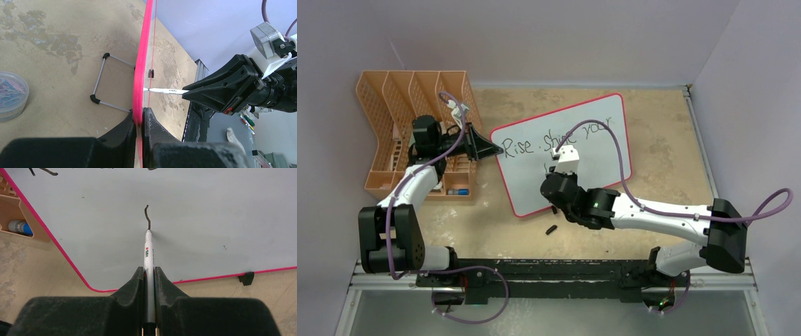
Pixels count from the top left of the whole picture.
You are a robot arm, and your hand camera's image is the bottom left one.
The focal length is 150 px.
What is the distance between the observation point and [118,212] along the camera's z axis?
0.579ft

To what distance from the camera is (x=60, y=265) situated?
1.105ft

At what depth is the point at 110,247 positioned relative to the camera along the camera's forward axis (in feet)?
0.694

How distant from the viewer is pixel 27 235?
13.38 inches

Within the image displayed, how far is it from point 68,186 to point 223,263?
233 mm

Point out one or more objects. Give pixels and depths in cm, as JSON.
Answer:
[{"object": "single short wavy stroke", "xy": [149, 224], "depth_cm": 18.9}, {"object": "white marker", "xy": [149, 247], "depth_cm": 16.9}]

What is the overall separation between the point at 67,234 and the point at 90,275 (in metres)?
0.084

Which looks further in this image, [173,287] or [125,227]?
[125,227]

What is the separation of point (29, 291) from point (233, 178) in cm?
43.2

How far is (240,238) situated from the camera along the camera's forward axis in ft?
0.680

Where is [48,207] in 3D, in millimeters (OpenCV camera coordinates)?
(-116, -53, 170)

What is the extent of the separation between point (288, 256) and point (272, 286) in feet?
0.233

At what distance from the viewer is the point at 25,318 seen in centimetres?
3.2

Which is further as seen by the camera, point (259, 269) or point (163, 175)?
point (259, 269)

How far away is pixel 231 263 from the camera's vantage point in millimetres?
241

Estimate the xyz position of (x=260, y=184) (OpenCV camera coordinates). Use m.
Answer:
(0.117, -0.075, 0.160)

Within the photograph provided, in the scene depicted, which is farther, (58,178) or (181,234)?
(181,234)

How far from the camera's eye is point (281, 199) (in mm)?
172
